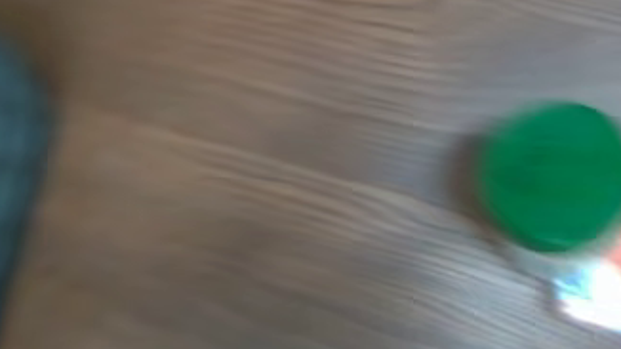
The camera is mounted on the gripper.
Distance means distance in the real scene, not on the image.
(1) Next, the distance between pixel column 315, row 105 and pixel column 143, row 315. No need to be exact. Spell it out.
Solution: seventeen centimetres
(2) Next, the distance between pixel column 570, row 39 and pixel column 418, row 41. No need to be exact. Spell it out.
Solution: nine centimetres
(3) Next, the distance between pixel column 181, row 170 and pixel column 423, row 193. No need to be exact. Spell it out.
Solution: fifteen centimetres
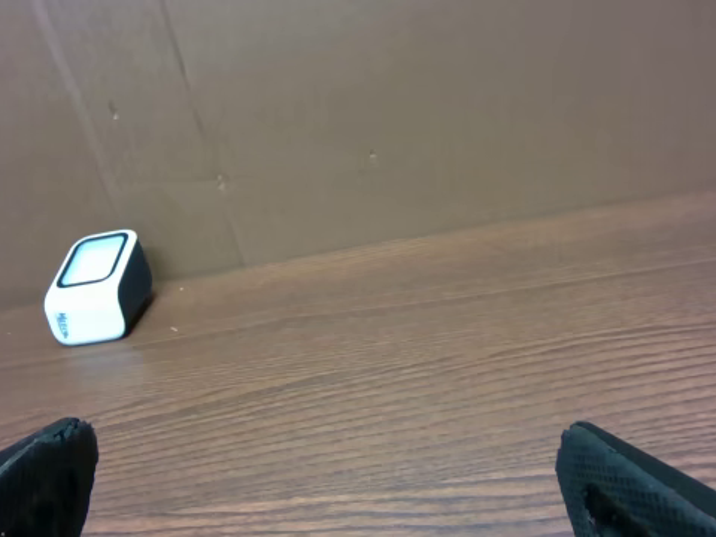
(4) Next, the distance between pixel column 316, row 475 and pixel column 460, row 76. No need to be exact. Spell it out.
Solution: forty-four centimetres
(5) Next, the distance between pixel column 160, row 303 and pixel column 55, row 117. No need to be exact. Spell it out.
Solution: twenty-six centimetres
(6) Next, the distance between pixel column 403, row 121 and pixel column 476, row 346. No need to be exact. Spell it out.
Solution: twenty-nine centimetres
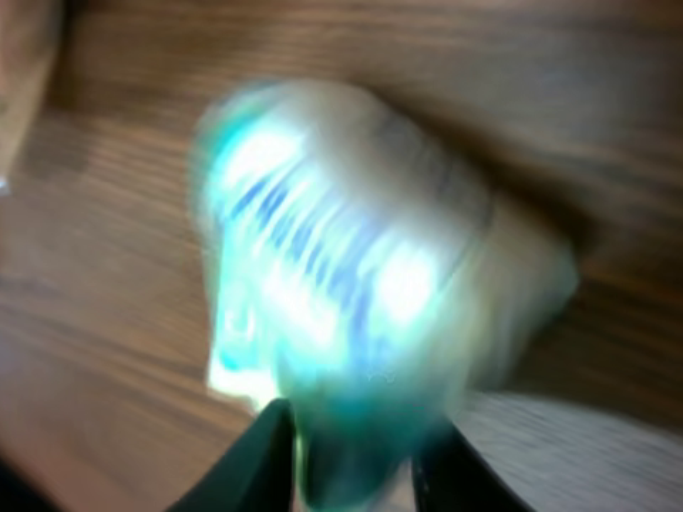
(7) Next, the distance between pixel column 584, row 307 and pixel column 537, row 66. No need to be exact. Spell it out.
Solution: four centimetres
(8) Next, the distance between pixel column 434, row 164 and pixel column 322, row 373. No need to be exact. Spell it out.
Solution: four centimetres
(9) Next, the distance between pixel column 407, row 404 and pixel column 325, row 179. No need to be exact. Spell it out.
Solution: four centimetres
